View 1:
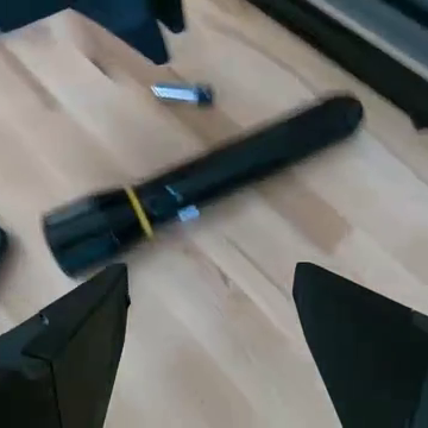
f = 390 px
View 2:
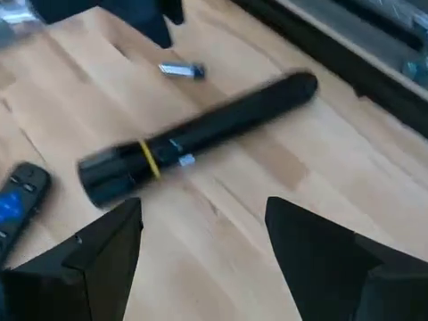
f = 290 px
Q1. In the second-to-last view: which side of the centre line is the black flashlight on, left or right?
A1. left

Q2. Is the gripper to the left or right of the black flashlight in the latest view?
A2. right

